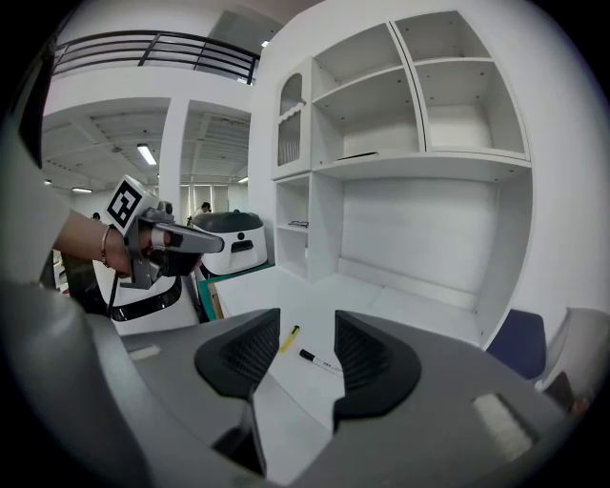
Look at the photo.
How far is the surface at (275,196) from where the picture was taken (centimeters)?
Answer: 75.5 cm
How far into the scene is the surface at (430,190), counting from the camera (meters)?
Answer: 0.449 m
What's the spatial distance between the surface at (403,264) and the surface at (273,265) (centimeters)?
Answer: 83.1 cm
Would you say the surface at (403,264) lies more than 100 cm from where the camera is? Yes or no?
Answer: no
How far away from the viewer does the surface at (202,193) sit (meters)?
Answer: 4.882 m
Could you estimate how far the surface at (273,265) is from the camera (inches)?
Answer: 40.6 in
